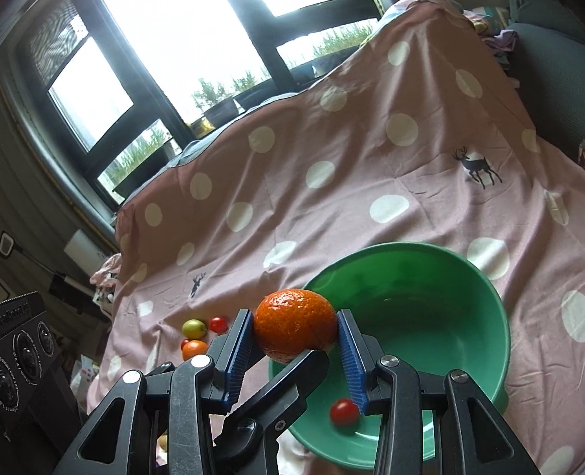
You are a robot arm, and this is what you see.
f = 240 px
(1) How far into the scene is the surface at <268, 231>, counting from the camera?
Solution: 0.473 metres
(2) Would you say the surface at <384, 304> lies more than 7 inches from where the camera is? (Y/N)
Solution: Y
